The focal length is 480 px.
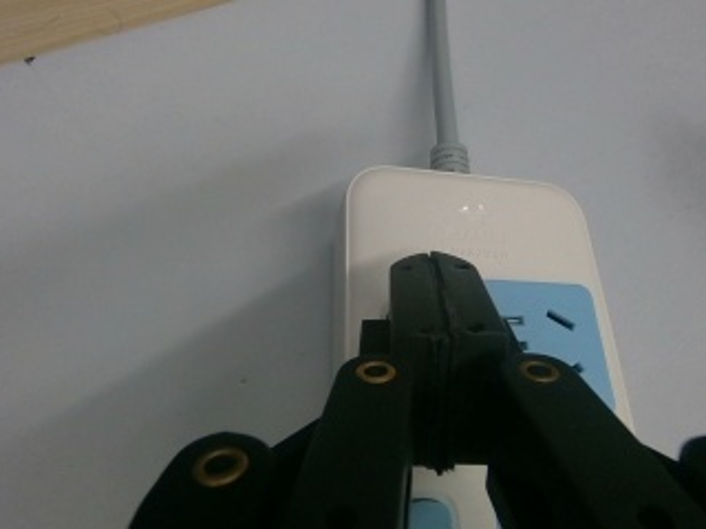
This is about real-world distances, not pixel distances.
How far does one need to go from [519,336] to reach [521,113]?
0.11 meters

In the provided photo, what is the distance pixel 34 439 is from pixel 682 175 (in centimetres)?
23.7

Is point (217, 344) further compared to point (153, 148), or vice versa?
point (153, 148)

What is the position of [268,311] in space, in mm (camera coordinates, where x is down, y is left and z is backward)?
(14, 24, -139)

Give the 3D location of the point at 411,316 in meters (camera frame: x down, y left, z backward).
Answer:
(0.009, -0.010, -0.081)

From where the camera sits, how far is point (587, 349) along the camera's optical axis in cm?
11.5

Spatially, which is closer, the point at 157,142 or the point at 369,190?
the point at 369,190

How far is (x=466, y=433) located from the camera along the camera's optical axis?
0.08 m

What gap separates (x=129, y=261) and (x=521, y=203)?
0.11 metres

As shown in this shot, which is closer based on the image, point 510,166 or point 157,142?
point 157,142

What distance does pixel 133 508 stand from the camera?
0.12 metres

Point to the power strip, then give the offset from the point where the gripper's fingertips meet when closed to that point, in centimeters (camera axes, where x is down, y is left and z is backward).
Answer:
(468, 232), offset (-1.6, -1.3, -1.2)

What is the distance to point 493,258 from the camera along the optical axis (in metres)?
0.12

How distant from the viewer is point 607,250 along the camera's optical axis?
0.17m

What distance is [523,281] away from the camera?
0.396ft

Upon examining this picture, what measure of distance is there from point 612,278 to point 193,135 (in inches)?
5.93

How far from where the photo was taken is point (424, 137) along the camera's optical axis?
173mm

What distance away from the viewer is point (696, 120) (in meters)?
0.20
